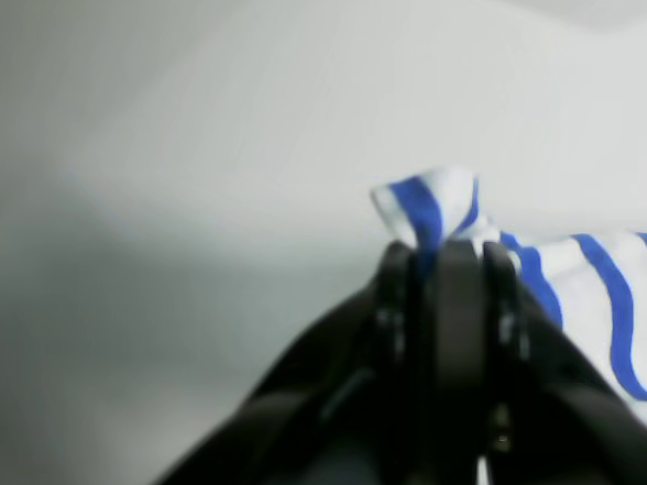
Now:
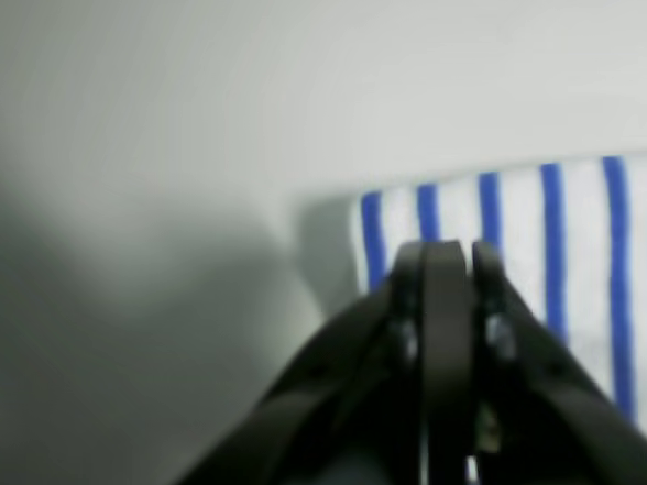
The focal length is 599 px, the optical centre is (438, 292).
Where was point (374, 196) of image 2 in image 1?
hidden
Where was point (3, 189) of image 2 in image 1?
[35, 422]
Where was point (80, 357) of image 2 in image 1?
out of view
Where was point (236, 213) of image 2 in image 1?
hidden
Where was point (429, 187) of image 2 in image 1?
hidden
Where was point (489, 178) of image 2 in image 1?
hidden
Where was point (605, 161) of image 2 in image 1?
hidden
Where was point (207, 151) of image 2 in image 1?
hidden
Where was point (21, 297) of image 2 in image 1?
out of view
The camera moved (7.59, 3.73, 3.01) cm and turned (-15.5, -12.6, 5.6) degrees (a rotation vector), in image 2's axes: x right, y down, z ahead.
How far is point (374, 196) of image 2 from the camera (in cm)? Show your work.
Match in image 1: hidden, so can't triangulate
Depth ≈ 19.4 cm
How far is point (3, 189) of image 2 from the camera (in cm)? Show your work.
Match in image 1: (35, 422)
Lens distortion: small
With the camera's turn undone = (35, 422) rotated by (15.5, 12.6, -5.6) degrees = (217, 280)
Disparity in x = 217 − 3 = 214 px
Pixels from centre = 217 − 438 = -221 px
Depth = (focal length × move right − pixels from centre × move ahead) ÷ disparity = (599 × 7.59 − (-221) × 3.01) ÷ 214 = (4546.41 − (-665.21)) ÷ 214 = 5211.62 ÷ 214 = 24.4 cm
